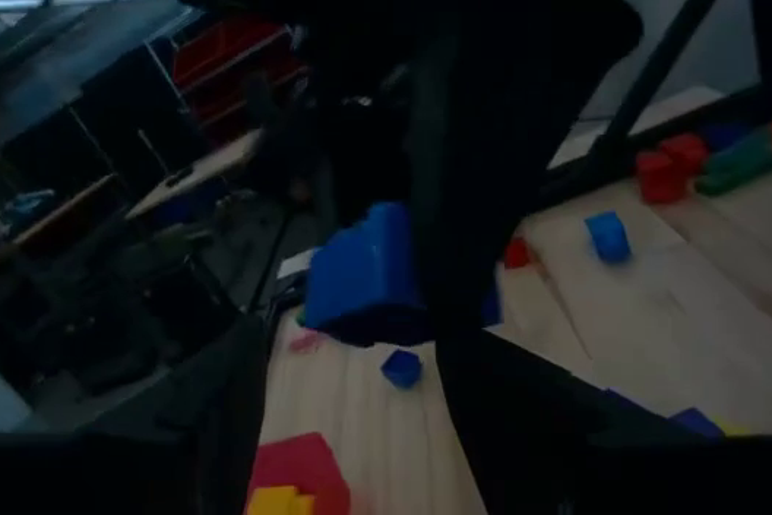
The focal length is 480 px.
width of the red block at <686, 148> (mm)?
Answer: 52 mm wide.
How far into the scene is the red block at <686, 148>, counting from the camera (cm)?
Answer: The camera is 56.5 cm from the red block at <686, 148>.
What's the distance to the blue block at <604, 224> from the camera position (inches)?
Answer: Approximately 20.4 in.
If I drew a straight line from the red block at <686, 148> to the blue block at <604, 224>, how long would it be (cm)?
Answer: Around 16.7 cm.
